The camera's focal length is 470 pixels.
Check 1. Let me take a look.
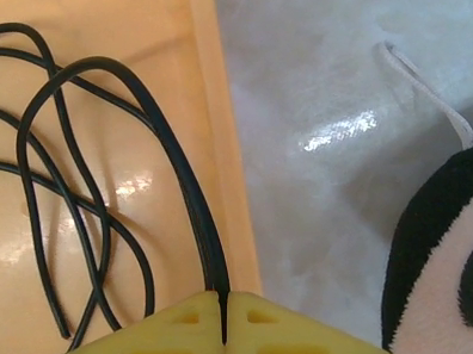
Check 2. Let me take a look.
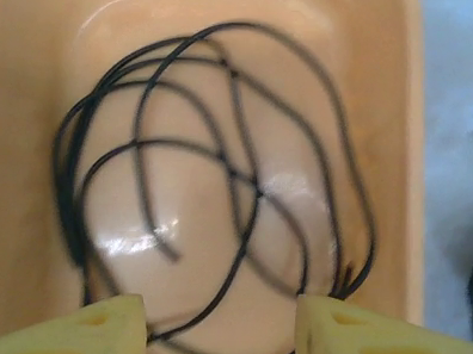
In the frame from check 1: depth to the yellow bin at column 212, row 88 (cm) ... 10.4
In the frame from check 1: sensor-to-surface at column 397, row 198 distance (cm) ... 17.4
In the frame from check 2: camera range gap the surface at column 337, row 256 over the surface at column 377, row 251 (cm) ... 3.0
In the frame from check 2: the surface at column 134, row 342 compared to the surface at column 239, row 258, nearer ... surface at column 134, row 342
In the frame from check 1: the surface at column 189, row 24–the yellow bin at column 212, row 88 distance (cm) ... 6.6
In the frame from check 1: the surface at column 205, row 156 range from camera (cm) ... 16.6
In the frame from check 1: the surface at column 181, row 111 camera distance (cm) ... 16.5
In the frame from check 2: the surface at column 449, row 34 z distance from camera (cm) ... 23.5
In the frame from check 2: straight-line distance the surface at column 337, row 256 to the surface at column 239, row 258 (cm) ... 4.6
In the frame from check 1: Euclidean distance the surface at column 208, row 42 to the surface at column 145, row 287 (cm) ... 10.3
